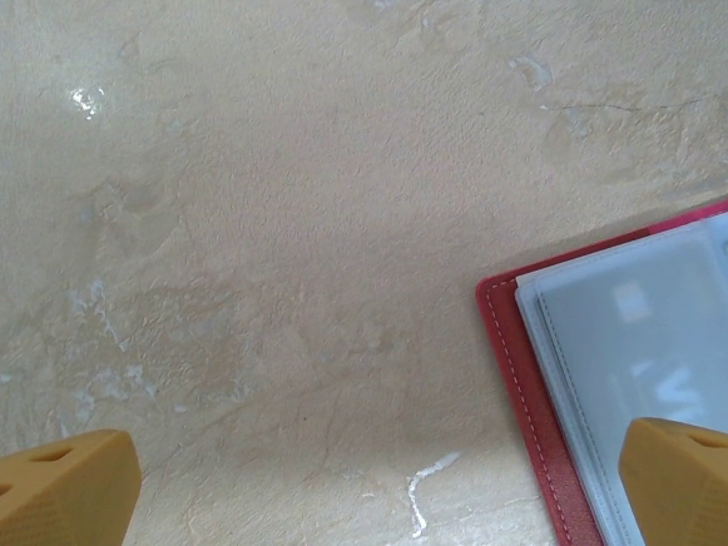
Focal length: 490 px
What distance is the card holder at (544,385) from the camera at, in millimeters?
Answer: It's about 149 mm away.
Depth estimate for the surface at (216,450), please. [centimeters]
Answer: Somewhere near 16.1 cm.
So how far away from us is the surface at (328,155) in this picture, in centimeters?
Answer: The depth is 16.7 cm.
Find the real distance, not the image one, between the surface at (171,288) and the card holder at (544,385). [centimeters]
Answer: Roughly 12.6 cm in a straight line.
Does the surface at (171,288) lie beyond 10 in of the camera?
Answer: No.
